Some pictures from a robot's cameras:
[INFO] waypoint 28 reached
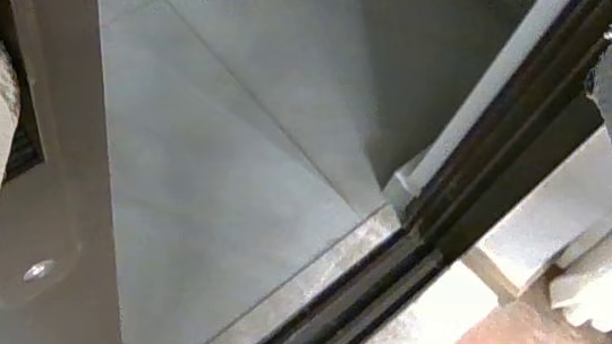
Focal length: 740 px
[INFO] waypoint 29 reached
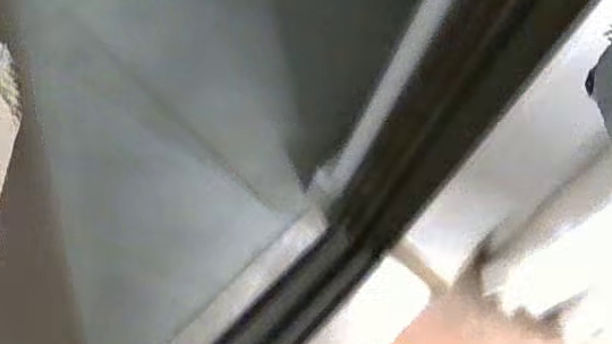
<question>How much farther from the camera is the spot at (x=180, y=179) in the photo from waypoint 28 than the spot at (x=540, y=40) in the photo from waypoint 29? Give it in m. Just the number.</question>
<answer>0.55</answer>
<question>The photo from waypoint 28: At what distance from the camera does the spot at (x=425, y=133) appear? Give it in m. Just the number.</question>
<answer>1.44</answer>
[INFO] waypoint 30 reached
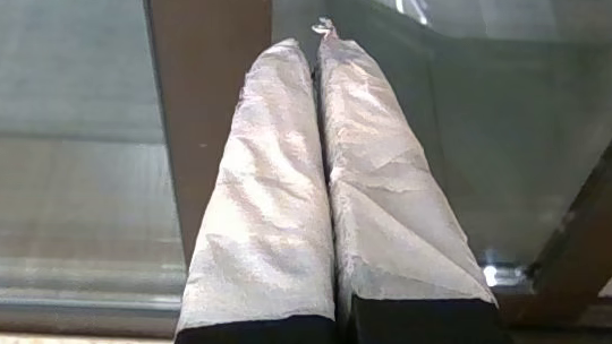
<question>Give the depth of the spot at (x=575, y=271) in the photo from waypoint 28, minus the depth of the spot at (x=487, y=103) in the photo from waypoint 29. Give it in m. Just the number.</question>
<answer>0.32</answer>
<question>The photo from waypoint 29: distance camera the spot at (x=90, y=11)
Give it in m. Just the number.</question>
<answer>1.41</answer>
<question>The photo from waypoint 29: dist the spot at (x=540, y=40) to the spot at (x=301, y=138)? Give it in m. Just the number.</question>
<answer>0.68</answer>
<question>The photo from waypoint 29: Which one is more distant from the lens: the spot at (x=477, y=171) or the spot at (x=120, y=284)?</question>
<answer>spot at (x=120, y=284)</answer>
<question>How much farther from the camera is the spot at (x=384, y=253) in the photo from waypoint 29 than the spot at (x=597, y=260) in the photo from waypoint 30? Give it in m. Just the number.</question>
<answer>0.21</answer>
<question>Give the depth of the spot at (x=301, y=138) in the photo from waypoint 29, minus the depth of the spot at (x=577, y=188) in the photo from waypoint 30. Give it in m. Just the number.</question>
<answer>0.52</answer>
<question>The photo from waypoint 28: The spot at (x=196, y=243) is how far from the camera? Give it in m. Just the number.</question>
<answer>1.26</answer>
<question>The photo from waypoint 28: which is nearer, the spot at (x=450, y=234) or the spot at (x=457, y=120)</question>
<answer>spot at (x=457, y=120)</answer>
